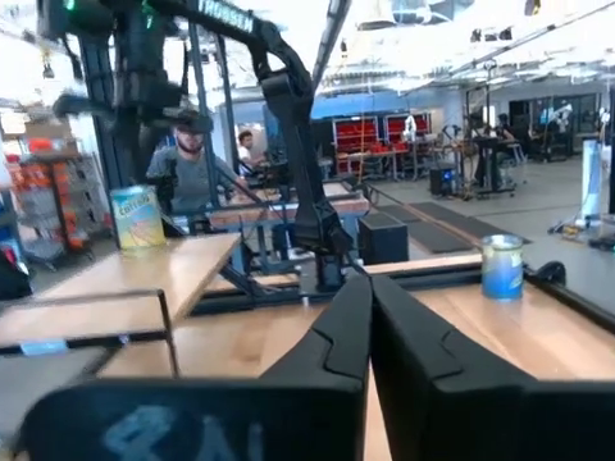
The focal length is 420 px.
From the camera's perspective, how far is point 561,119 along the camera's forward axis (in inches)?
204.31

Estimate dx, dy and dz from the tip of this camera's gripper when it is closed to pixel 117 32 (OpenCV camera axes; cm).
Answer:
(-24.5, -25.6, 39.9)

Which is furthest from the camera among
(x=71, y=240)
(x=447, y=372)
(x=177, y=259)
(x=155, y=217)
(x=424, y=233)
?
(x=71, y=240)

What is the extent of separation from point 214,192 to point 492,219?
375.2cm

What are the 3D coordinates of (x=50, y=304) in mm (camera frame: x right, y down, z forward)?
(-264, 76, 440)

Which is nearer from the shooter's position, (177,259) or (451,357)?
(451,357)

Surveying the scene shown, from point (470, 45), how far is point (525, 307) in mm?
5274

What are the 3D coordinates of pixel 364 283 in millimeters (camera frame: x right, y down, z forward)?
(14, 12, 97)

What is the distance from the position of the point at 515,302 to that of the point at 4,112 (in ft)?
18.29

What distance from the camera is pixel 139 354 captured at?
2.147ft

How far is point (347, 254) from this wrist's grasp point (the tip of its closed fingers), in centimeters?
67.2

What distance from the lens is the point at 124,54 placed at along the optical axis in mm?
519

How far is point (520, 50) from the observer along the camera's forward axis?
4995mm

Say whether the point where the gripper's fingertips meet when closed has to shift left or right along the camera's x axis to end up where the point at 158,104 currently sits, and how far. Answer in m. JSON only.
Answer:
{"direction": "left", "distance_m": 0.202}

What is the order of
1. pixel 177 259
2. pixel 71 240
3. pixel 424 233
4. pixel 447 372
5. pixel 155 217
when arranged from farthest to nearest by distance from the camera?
pixel 71 240 → pixel 424 233 → pixel 155 217 → pixel 177 259 → pixel 447 372

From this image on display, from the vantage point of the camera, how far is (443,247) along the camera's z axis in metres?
4.00

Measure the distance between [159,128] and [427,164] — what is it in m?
5.30

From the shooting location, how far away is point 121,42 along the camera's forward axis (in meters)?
0.52

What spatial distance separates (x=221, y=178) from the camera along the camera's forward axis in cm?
239.8

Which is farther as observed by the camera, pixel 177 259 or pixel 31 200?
pixel 31 200

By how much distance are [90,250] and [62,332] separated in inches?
200.93

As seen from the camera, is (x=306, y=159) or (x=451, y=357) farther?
(x=306, y=159)

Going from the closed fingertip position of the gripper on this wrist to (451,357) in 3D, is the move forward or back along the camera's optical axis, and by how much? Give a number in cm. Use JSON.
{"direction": "back", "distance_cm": 4.6}

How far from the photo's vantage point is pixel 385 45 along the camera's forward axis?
198.95 inches

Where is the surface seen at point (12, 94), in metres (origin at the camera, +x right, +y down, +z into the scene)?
(-3.253, -1.508, 4.719)

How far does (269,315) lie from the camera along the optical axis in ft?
2.45

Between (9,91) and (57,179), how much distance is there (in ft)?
3.46
